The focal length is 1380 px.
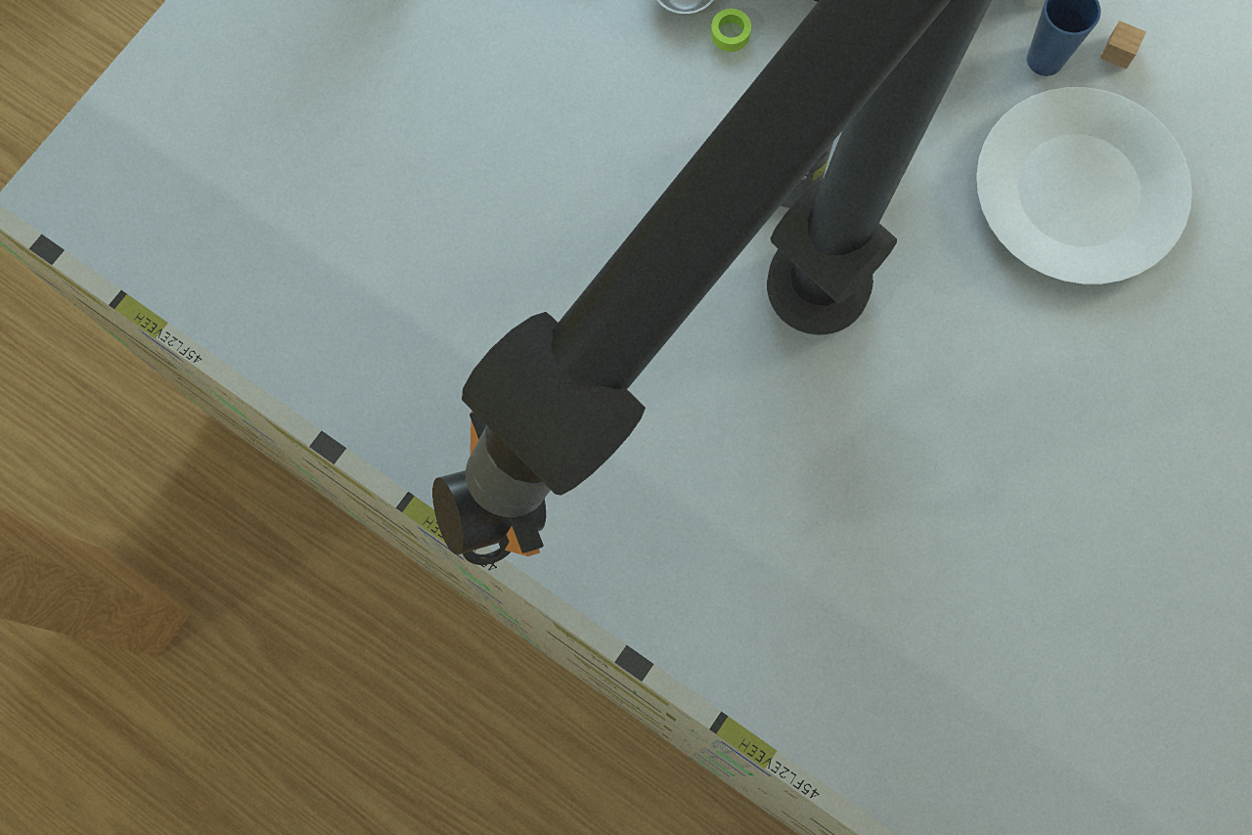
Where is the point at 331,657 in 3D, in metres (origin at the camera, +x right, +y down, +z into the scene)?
(-0.529, 0.431, 2.478)

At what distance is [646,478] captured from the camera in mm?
1584

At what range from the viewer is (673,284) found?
3.177 ft

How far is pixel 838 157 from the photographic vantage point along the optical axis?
1.312 metres

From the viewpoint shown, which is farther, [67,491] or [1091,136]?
[67,491]

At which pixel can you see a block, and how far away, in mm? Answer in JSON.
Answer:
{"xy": [1123, 44], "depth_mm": 1673}

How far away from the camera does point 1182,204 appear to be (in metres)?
1.635

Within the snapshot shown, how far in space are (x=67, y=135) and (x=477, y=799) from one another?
4.295ft

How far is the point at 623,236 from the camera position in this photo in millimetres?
1660

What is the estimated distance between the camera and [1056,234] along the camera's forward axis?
1.645 meters

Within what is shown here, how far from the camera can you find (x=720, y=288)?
5.382 feet

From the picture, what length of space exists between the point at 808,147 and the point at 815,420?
2.227 ft

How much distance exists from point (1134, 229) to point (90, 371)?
1.900 meters

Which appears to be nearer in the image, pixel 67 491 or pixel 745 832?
pixel 745 832

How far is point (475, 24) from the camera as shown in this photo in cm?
173.5

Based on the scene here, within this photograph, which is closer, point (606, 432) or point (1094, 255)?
point (606, 432)

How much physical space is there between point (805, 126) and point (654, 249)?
133 millimetres

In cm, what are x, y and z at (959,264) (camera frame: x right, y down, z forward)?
(39.6, -18.2, 164.3)
